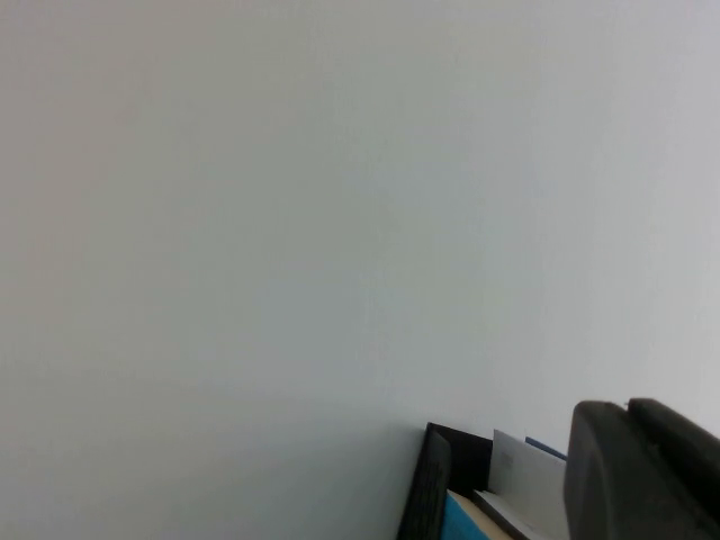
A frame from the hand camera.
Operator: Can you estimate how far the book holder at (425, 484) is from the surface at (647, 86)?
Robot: Roughly 41.4 cm
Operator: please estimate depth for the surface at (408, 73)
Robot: Roughly 59.0 cm
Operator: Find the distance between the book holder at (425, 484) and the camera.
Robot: Roughly 51.9 cm
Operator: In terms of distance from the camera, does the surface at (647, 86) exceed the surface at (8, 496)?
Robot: Yes
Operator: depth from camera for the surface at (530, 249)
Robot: Roughly 62.4 cm
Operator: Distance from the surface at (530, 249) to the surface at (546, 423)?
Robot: Roughly 16.4 cm
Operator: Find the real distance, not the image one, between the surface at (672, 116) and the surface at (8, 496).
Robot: Roughly 66.2 cm
